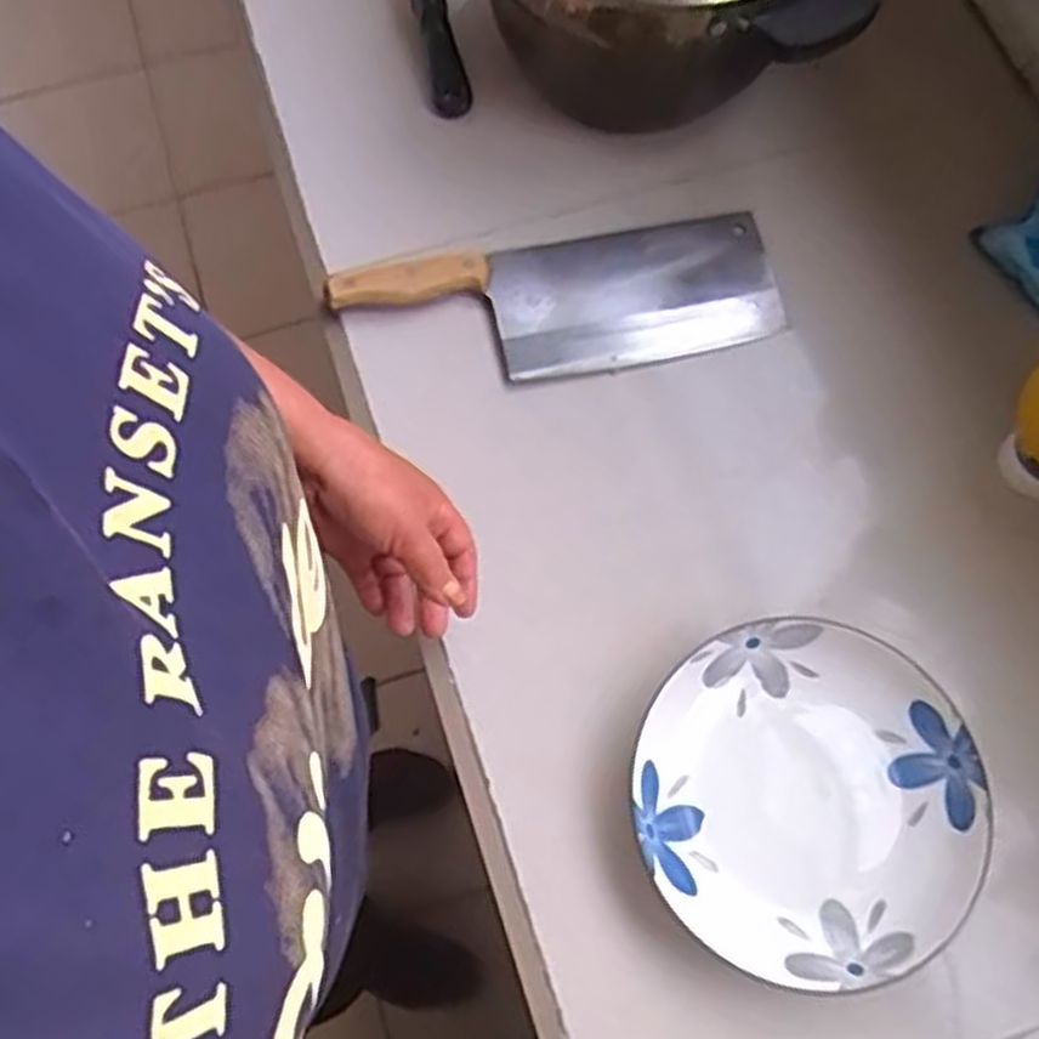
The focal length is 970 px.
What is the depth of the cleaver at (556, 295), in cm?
68.8
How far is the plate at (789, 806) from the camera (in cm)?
56.0
